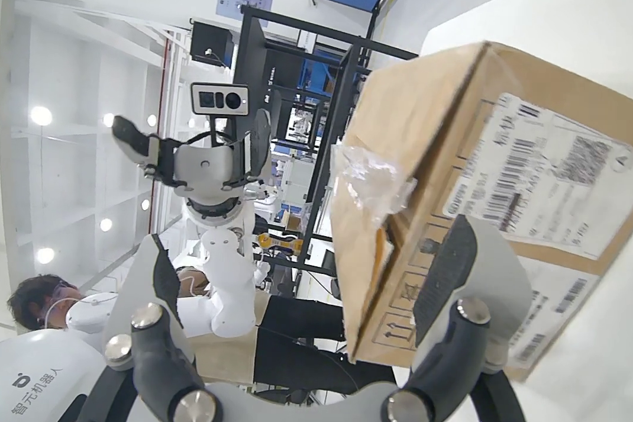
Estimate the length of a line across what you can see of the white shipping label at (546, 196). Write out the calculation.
Actual size ≈ 8.0 cm
Endpoints: (526, 242), (580, 123)
Apparent size = √((580 - 526)² + (242 - 123)²) = 131 px
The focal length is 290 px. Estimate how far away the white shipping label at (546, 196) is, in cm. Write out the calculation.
Depth = focal length · actual size / apparent size = 290 · 8.0 / 131 = 17.7 cm
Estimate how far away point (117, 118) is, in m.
0.215
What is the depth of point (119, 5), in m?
3.046
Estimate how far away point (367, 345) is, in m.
0.227
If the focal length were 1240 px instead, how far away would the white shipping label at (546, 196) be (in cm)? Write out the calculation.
Depth = focal length · actual size / apparent size = 1240 · 8.0 / 131 = 75.7 cm
